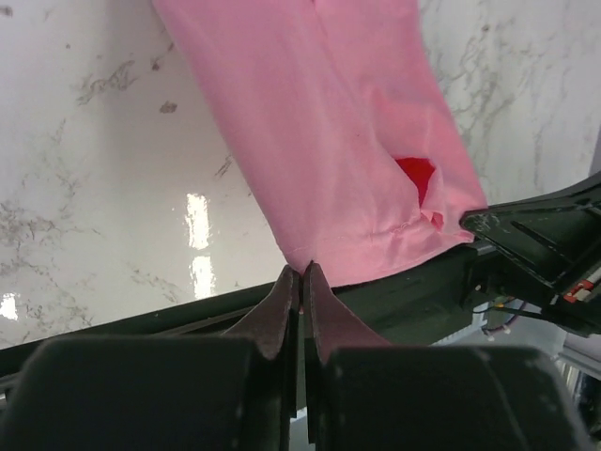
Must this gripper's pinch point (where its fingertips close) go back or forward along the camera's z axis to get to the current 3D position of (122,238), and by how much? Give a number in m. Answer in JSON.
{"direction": "forward", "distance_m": 0.088}

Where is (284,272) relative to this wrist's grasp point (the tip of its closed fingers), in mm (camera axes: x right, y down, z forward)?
(-6, -2, -17)

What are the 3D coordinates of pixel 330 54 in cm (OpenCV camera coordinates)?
(1.6, -11.6, 24.5)

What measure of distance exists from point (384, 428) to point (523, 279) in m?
0.529

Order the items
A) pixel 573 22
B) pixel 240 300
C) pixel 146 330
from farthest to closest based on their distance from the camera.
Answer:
1. pixel 573 22
2. pixel 240 300
3. pixel 146 330

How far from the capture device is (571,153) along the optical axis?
0.562m

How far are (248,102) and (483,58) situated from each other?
0.305 metres

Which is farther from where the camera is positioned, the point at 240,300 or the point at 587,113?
the point at 587,113

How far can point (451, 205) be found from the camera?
0.284 metres

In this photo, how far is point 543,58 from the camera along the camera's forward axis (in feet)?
1.487

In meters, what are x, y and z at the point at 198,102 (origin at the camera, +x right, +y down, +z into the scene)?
(-0.071, -0.082, 0.242)

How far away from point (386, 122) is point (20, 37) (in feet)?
0.735

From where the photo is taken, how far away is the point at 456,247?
45.7cm

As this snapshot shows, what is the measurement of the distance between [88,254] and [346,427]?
9.55 inches

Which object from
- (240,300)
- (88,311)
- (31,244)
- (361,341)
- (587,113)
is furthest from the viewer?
(587,113)

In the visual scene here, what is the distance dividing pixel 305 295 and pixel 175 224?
172 mm

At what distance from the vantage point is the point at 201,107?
0.800 ft

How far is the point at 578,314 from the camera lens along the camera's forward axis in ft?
1.329

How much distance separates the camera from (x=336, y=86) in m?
0.238

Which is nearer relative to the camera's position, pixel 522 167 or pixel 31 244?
pixel 31 244

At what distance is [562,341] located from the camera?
0.719 metres

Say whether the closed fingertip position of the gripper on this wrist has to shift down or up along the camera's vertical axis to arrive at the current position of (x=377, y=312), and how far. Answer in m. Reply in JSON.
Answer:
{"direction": "down", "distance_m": 0.072}

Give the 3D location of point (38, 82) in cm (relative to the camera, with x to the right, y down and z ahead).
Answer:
(-14.2, -7.7, 19.4)

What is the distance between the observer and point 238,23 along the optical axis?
209 mm

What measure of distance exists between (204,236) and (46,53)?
14.0 centimetres

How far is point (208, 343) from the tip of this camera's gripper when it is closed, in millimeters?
116
